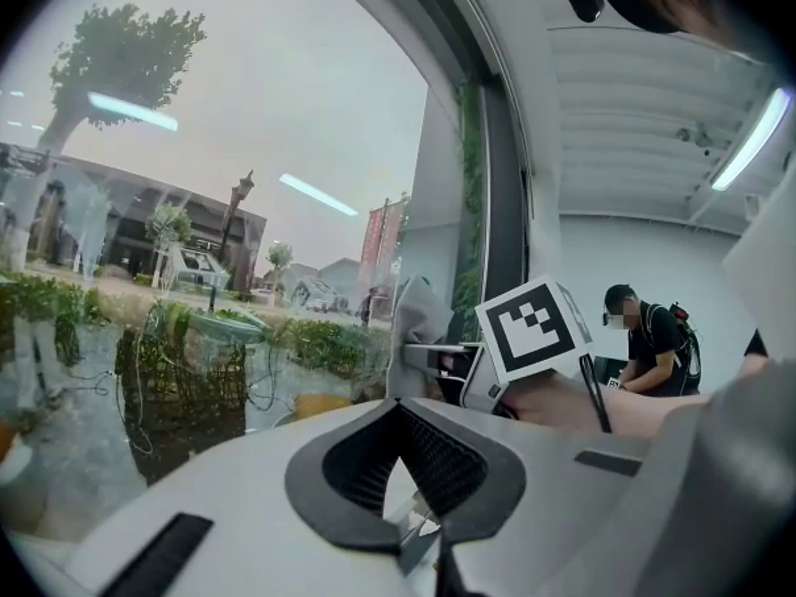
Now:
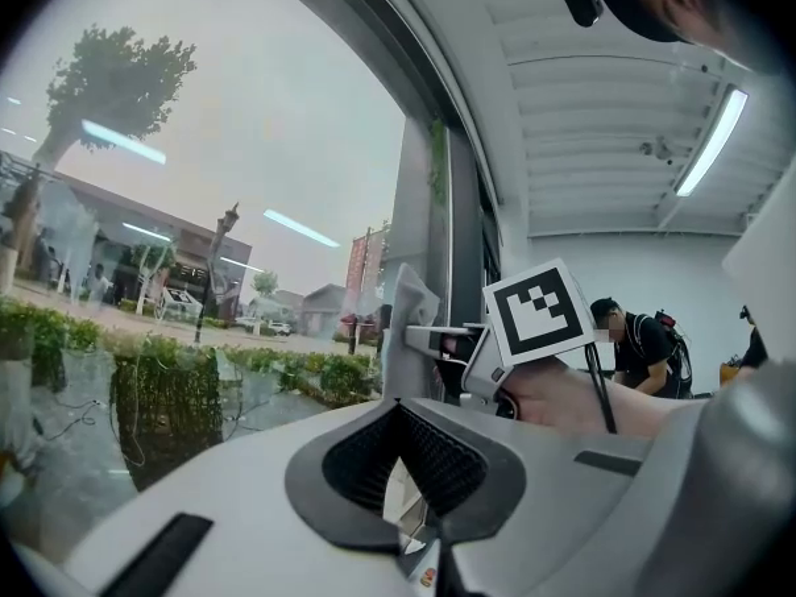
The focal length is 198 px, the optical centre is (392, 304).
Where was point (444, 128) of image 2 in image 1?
[478, 86]
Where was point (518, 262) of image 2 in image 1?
[548, 240]
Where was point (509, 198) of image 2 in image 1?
[542, 170]
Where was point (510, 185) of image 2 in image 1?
[543, 154]
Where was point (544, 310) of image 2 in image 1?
moved
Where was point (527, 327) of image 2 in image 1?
moved
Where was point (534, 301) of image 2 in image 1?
moved
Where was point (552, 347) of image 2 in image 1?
moved
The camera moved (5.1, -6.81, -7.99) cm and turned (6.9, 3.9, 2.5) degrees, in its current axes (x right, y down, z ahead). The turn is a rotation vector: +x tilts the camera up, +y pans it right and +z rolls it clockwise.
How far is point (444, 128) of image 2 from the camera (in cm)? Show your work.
In image 1: (478, 86)
Lens distortion: too large to triangulate
Depth by eye ~ 95.5 cm
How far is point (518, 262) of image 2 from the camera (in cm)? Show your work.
In image 1: (548, 240)
Lens distortion: too large to triangulate
Depth by eye ~ 149.1 cm
